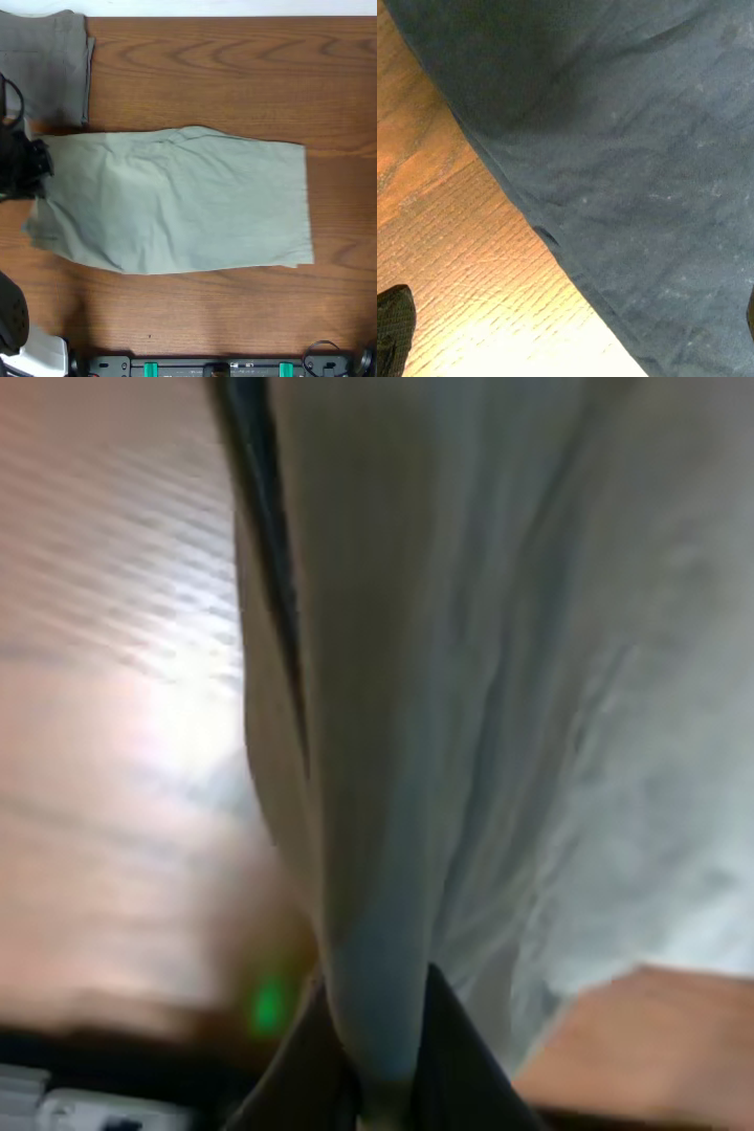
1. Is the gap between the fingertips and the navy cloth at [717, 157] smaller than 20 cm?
Yes
